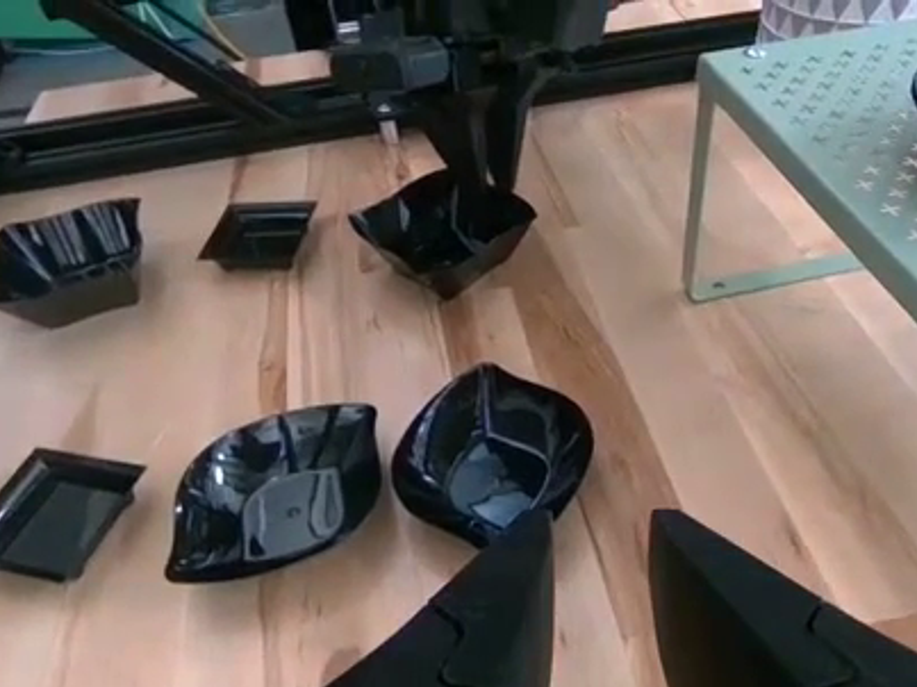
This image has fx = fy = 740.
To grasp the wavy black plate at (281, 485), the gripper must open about 88 millimeters.
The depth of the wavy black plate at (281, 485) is 325 millimeters.
